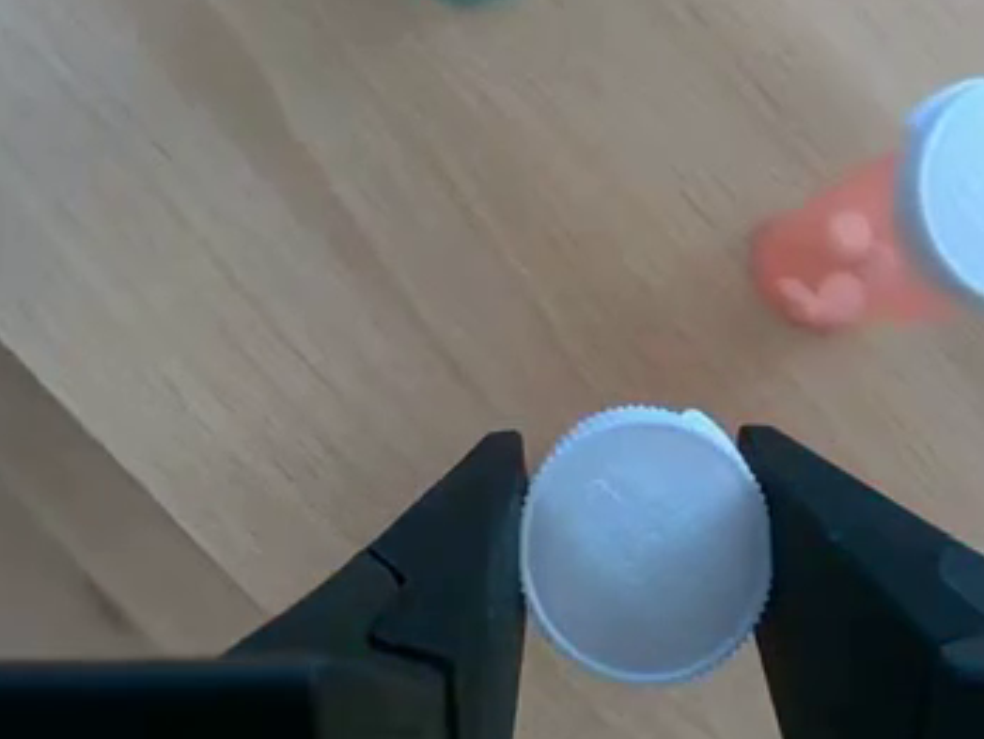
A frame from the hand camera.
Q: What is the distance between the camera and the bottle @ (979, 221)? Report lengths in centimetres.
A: 9.4 cm.
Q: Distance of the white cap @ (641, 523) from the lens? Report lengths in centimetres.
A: 8.5 cm.
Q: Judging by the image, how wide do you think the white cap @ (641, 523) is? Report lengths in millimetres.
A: 24 mm.
